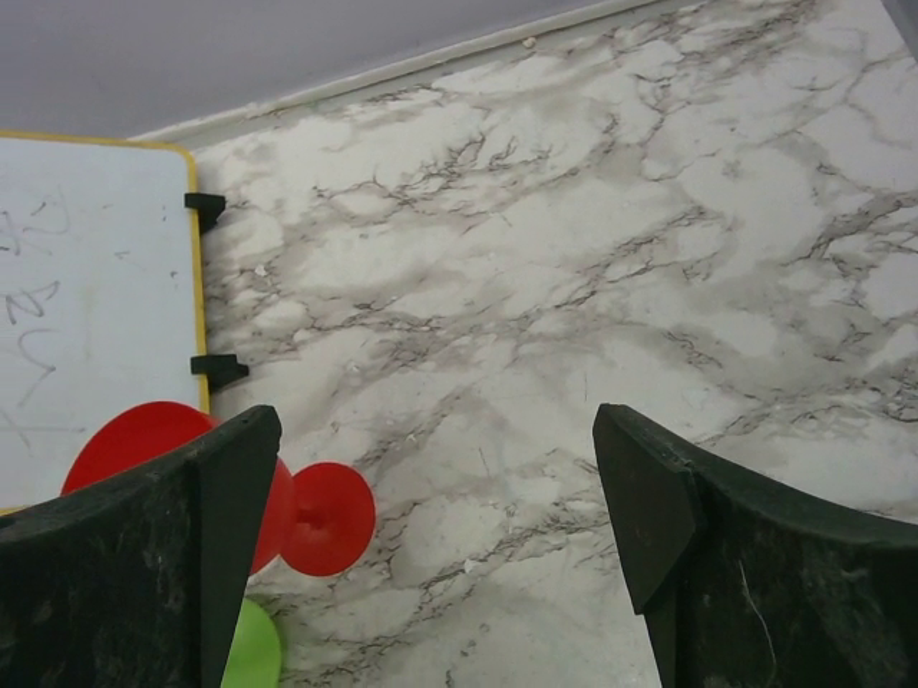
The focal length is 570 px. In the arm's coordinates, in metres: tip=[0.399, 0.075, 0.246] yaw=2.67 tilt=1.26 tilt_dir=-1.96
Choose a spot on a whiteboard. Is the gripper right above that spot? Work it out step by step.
Whiteboard: at (101, 251)
Where the gripper would land: (532, 503)
Gap right in the picture ≈ -0.304 m
Gap up in the picture ≈ 0.185 m
Picture right, in the arm's axes = (cos(yaw), sin(yaw)) = (cos(2.67), sin(2.67)) = (-0.891, 0.454)
Picture up, in the arm's axes = (-sin(yaw), cos(yaw)) = (-0.454, -0.891)
Move = gap right · picture right + gap up · picture up = -0.304 · (-0.891, 0.454) + 0.185 · (-0.454, -0.891) = (0.187, -0.303) m
Target = tip + move = (0.399, 0.075) + (0.187, -0.303) = (0.586, -0.228) m
Distance to move = √(0.187² + (-0.303)²) = 0.356 m
Lined up (within 0.02 m)? 0.356 ≥ 0.02, so no
